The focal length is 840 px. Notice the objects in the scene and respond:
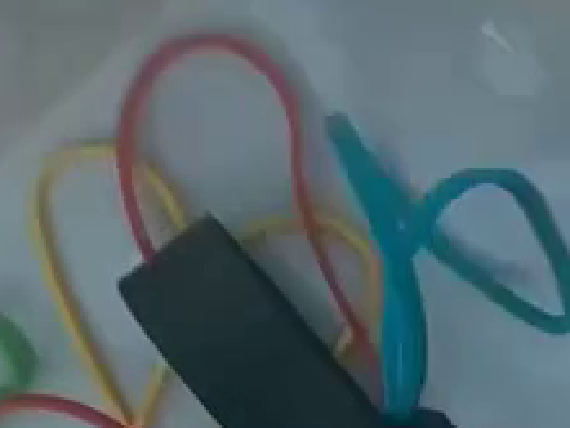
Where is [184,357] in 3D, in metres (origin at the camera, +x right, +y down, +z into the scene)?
(-0.017, 0.024, 0.141)

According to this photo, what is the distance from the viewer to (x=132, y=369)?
161 millimetres

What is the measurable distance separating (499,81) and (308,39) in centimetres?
3.2

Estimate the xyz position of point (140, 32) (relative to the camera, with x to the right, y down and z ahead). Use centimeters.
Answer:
(-2.4, -3.0, 14.7)

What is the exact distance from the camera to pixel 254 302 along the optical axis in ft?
0.463

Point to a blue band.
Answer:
(465, 266)

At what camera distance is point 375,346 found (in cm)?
15.2

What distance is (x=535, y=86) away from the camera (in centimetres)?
13.9

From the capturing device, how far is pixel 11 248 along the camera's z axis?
0.521ft

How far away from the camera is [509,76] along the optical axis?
14.0 cm

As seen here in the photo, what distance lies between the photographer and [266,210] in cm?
15.0

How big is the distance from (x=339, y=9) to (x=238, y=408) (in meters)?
0.068

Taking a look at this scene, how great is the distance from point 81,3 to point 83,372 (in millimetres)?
68

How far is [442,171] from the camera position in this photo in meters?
0.145

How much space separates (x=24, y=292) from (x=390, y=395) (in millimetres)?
72
